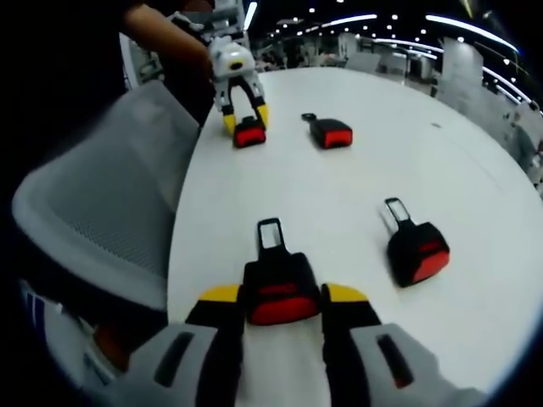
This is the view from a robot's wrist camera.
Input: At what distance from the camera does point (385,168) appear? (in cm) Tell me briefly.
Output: Point (385,168) lies at roughly 20 cm from the camera.
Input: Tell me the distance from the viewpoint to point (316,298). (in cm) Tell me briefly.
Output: Point (316,298) sits 10 cm from the camera.
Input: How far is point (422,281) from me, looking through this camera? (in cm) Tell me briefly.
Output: The z-distance from the camera to point (422,281) is 10 cm.
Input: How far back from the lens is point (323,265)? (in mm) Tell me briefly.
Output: From the lens, point (323,265) is about 134 mm away.
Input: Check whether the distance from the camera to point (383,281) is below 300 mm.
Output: Yes.
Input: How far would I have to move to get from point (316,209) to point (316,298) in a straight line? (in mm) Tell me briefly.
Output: The direct distance between point (316,209) and point (316,298) works out to 92 mm.
